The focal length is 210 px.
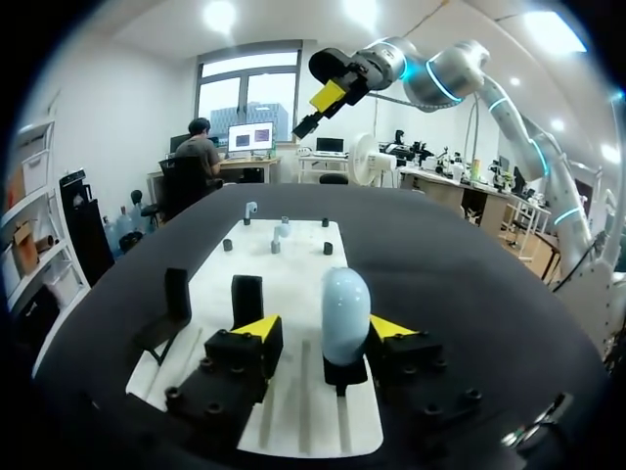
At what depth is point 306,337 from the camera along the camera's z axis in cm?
12.9

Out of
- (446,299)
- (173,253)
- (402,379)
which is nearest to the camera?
(402,379)

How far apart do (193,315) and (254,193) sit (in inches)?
16.87

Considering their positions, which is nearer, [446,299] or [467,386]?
[467,386]

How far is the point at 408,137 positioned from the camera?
236.7 centimetres

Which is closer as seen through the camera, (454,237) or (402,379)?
(402,379)

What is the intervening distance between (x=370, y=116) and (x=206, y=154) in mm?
2038

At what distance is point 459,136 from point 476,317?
327.2 centimetres

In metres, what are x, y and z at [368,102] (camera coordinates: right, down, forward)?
(0.604, -1.796, 2.221)

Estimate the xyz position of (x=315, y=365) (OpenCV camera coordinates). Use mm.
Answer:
(-4, 77, 109)

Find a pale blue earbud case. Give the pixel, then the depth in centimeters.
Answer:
(345, 313), 8.8 centimeters

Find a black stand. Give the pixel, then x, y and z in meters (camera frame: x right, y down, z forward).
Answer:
(345, 373), at (0.011, 0.064, 0.083)

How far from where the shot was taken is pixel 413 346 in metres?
0.070

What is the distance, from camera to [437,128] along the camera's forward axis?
2269 mm

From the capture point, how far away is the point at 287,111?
2.362m

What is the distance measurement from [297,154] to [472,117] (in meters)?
2.762

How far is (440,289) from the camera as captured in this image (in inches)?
7.29

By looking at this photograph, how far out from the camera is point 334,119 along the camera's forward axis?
2343mm

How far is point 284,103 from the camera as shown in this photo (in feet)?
7.581
